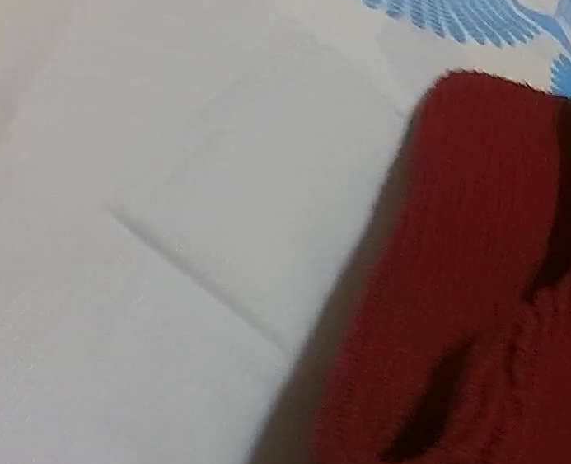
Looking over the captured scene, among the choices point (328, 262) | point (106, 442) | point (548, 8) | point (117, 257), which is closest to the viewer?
point (106, 442)

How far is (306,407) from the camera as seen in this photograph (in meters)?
0.186

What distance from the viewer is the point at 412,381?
168mm

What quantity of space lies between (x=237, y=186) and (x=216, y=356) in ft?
0.216

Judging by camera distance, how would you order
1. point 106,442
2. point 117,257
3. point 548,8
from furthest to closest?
point 548,8
point 117,257
point 106,442

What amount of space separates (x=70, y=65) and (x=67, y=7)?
3.7cm

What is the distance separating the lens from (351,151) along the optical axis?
25.4 centimetres

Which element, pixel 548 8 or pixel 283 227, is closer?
pixel 283 227

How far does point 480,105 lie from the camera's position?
0.857ft

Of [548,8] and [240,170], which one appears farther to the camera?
[548,8]

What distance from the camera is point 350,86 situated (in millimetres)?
276

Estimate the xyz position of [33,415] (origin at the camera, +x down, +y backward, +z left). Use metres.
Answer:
(0.047, -0.154, 0.071)

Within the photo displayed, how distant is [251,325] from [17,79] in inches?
5.02

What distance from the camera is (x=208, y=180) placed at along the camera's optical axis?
8.58 inches

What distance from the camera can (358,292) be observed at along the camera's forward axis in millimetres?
217

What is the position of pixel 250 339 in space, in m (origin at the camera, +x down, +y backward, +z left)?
(0.034, -0.192, 0.011)

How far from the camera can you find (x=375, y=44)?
0.303 metres

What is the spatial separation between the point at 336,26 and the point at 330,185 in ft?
0.341

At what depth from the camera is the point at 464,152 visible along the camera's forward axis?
0.237 m

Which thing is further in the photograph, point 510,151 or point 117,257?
point 510,151

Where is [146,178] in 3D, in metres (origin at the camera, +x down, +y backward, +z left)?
(-0.020, -0.209, 0.048)

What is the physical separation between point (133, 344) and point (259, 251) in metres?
0.056

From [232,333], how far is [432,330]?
6.2cm
